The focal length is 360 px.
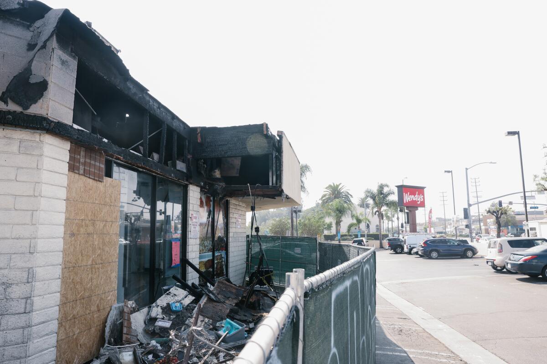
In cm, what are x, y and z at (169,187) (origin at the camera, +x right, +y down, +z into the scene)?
(-230, 12, 785)

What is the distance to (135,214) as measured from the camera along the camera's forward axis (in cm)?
655

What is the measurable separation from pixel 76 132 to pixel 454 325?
26.8ft

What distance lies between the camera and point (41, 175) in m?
4.21

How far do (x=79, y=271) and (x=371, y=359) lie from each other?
161 inches

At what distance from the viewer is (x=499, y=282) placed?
13.7 m

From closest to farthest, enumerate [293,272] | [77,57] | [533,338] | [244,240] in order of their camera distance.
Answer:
[293,272], [77,57], [533,338], [244,240]

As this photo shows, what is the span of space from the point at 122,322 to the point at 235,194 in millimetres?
5442

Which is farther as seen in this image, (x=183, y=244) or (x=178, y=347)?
(x=183, y=244)

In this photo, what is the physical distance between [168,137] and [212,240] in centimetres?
328

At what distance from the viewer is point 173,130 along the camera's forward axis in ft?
26.3

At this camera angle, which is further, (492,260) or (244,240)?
(492,260)

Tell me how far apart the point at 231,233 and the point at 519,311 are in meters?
8.13

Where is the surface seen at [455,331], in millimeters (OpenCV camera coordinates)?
(3720, 3068, 7262)

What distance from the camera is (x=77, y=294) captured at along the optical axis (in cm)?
482

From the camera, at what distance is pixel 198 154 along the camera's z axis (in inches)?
348

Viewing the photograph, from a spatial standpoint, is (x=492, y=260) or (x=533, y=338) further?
(x=492, y=260)

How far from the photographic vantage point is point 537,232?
134ft

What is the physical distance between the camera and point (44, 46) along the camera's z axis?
440 cm

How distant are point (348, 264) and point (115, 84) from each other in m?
4.75

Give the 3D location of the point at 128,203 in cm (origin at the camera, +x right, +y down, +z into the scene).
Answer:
(-259, 39, 636)

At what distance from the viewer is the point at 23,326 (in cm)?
398

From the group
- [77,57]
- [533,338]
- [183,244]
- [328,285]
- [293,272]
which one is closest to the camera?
[293,272]
